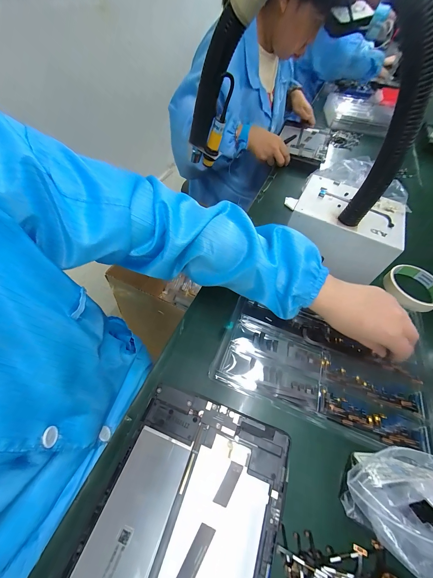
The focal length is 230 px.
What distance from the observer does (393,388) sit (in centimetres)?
29.6

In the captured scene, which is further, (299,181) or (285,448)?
(299,181)

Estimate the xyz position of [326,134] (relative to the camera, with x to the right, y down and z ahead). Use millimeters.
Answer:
(352, -494, 731)

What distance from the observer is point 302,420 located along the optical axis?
267mm

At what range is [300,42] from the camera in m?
0.550

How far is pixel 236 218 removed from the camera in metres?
0.294

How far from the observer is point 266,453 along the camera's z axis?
22.6cm

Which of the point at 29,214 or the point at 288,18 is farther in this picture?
the point at 288,18

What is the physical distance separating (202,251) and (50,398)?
22.6cm

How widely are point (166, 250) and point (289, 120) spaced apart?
77.2 centimetres

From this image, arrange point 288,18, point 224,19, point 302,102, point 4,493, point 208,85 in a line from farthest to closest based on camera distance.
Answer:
point 302,102 > point 288,18 > point 208,85 > point 224,19 > point 4,493

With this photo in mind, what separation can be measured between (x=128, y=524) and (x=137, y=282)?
1.477ft

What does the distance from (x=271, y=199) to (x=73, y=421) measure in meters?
0.644

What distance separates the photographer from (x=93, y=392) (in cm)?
28.2

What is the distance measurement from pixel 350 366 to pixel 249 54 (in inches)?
26.90

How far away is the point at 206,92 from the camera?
30.2 centimetres

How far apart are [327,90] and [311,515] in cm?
143.9

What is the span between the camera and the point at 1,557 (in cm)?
24.9

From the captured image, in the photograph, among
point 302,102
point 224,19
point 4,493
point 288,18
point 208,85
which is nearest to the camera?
point 4,493

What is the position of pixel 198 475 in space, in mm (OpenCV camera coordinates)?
(-17, 174, 214)

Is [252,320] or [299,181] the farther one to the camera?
[299,181]

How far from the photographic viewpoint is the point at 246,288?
0.295 m

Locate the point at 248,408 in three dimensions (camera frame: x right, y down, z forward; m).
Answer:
(0.039, 0.143, 0.274)
